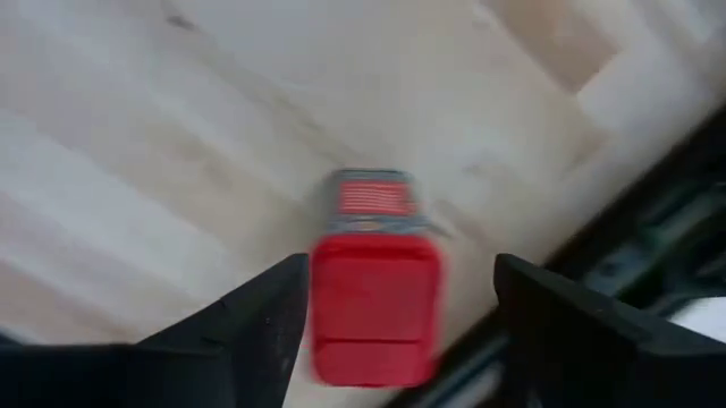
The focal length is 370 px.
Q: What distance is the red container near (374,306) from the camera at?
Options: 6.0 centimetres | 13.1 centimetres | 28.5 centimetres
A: 13.1 centimetres
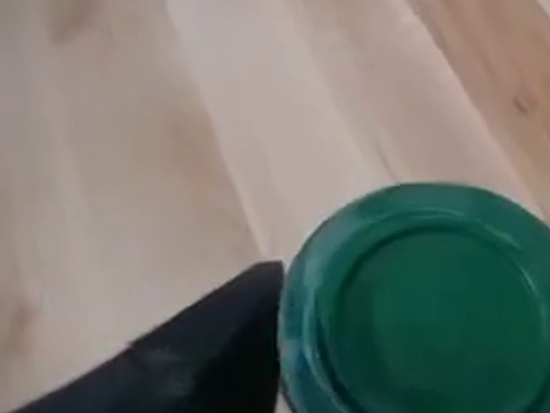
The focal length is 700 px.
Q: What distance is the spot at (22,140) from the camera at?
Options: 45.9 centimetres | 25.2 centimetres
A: 25.2 centimetres
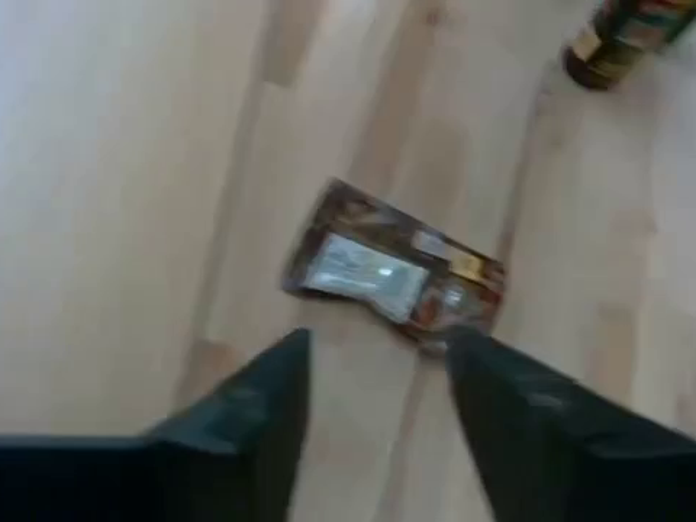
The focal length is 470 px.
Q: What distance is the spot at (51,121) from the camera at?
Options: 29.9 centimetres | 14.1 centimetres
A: 29.9 centimetres
